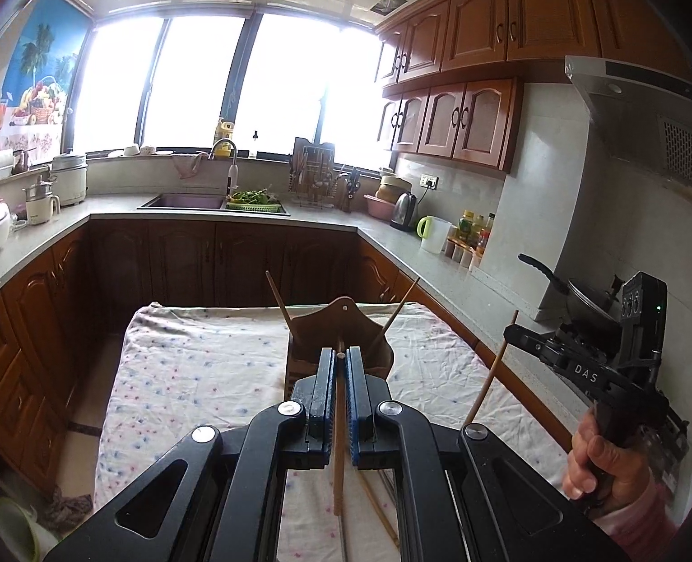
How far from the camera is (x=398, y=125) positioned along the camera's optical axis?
1556 mm

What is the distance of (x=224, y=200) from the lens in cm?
150.7

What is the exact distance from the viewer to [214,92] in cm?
145.8

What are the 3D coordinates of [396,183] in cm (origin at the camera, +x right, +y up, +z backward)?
(33.0, 63.5, -171.4)

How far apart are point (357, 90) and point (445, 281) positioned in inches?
66.85

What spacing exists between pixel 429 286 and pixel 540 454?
63.6 centimetres

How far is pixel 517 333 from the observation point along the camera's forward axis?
0.703 feet

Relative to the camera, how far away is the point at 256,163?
1609 mm

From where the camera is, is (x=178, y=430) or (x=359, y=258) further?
(x=359, y=258)

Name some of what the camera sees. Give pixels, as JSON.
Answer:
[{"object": "thin wooden chopstick", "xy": [338, 458]}]

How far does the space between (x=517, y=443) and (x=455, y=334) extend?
374mm

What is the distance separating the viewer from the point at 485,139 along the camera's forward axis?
3.141 ft

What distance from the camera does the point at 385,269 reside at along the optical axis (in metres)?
1.18

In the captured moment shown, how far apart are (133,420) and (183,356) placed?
0.562ft

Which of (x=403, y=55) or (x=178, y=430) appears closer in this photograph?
(x=178, y=430)

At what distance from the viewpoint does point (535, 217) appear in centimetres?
81.9

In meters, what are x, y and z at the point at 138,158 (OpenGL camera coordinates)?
(-1.339, 0.807, -1.312)
